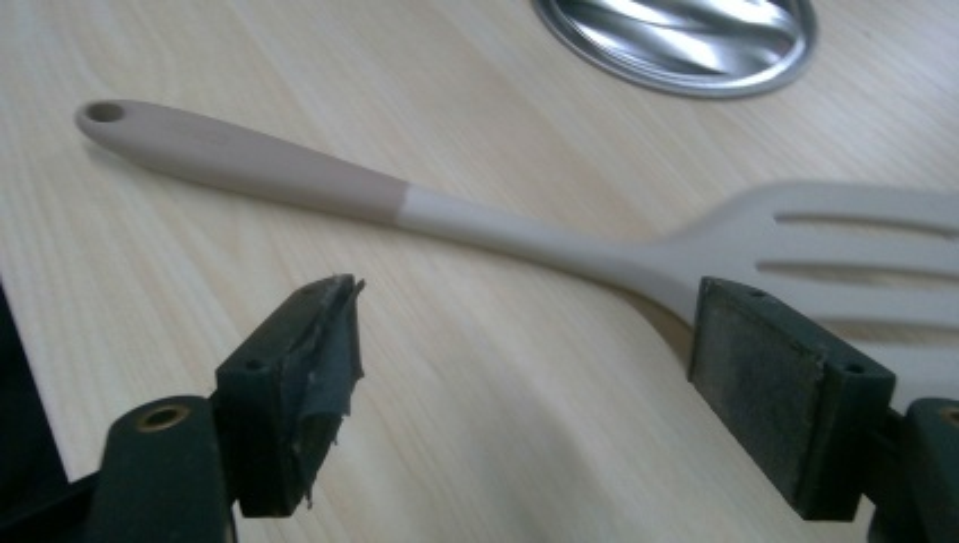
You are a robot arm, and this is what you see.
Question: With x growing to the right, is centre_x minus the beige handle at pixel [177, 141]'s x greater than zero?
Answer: Yes

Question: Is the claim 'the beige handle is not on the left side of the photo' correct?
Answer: No

